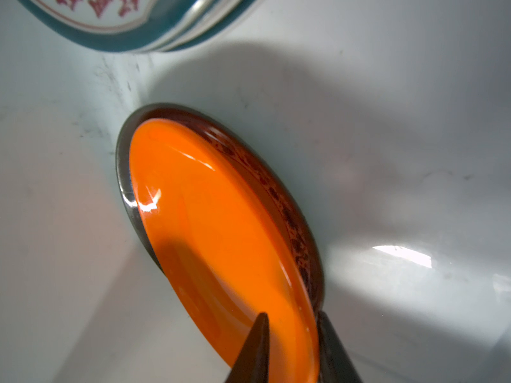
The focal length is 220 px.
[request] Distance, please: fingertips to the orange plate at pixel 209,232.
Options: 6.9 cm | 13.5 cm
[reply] 6.9 cm
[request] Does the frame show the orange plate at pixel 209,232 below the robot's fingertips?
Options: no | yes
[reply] no
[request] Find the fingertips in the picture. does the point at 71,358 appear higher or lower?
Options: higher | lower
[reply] lower
